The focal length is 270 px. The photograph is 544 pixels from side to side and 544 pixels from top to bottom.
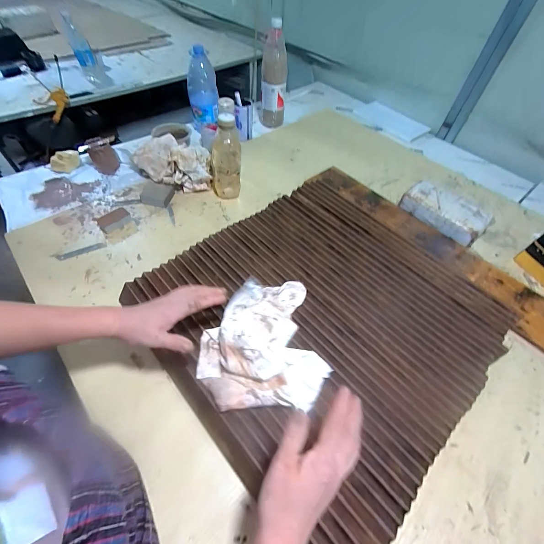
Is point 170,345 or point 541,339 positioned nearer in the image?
point 170,345

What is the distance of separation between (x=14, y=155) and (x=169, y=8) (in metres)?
1.451

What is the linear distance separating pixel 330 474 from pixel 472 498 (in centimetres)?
30.1

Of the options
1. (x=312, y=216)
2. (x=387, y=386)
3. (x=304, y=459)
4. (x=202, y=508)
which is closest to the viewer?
(x=304, y=459)

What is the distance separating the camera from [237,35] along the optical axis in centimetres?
155.0

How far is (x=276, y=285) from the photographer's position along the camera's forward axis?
1.791 ft

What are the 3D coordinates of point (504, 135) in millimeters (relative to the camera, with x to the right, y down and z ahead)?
(814, -477, 952)

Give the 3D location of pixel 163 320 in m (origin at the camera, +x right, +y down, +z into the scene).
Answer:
(-0.160, 0.072, 0.404)

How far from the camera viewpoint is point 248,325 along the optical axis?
0.460 m

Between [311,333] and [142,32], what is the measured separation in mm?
1886

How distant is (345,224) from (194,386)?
49.3cm

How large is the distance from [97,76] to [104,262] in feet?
3.625

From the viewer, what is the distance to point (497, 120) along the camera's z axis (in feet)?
3.088

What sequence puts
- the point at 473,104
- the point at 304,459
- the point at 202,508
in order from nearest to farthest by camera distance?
the point at 304,459
the point at 202,508
the point at 473,104

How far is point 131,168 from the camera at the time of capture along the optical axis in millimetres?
845

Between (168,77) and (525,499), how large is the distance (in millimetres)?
1697

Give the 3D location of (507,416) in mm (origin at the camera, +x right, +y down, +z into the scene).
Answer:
(414, 254, 479)

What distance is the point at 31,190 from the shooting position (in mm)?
763

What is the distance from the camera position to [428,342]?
0.501m

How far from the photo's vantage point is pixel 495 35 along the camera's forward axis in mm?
839

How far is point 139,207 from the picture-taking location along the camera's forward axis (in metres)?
0.730

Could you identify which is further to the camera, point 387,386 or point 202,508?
point 387,386

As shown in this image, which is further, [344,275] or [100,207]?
[100,207]
